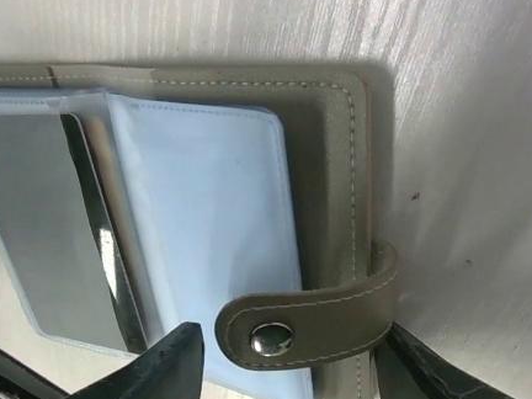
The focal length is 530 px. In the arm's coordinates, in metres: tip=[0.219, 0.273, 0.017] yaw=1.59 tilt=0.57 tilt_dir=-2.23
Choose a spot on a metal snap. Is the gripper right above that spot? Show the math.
Metal snap: pixel (272, 334)
Going straight down, the gripper lands at: (308, 306)
Offset right in the image ≈ 0.010 m, after correcting for the viewing angle (in raw pixels, the point is left of the landing spot)
Offset up in the image ≈ 0.021 m, after correcting for the viewing angle (in raw pixels, the point is below the landing spot)
Image right, in the arm's axes = (cos(yaw), sin(yaw)) = (cos(1.59), sin(1.59)) = (-0.019, 1.000)
Image up, in the arm's axes = (-sin(yaw), cos(yaw)) = (-1.000, -0.019)
Move = offset right × image right + offset up × image up = 0.010 × (-0.019, 1.000) + 0.021 × (-1.000, -0.019) = (-0.021, 0.010) m
Goal = tip + move = (0.219, 0.273) + (-0.021, 0.010) = (0.198, 0.283) m
Distance to move = √((-0.021)² + 0.010²) = 0.023 m
Lined up (within 0.02 m)? 0.023 ≥ 0.02, so no
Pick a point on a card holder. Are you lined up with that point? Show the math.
Card holder: pixel (328, 322)
Going straight down, the gripper lands at: (308, 306)
Offset right in the image ≈ 0.019 m
Offset up in the image ≈ 0.022 m, after correcting for the viewing angle (in raw pixels, the point is below the landing spot)
Image right, in the arm's axes = (cos(yaw), sin(yaw)) = (cos(1.59), sin(1.59)) = (-0.019, 1.000)
Image up, in the arm's axes = (-sin(yaw), cos(yaw)) = (-1.000, -0.019)
Move = offset right × image right + offset up × image up = 0.019 × (-0.019, 1.000) + 0.022 × (-1.000, -0.019) = (-0.022, 0.019) m
Goal = tip + move = (0.219, 0.273) + (-0.022, 0.019) = (0.197, 0.292) m
Distance to move = √((-0.022)² + 0.019²) = 0.029 m
Lined up (within 0.02 m)? 0.029 ≥ 0.02, so no
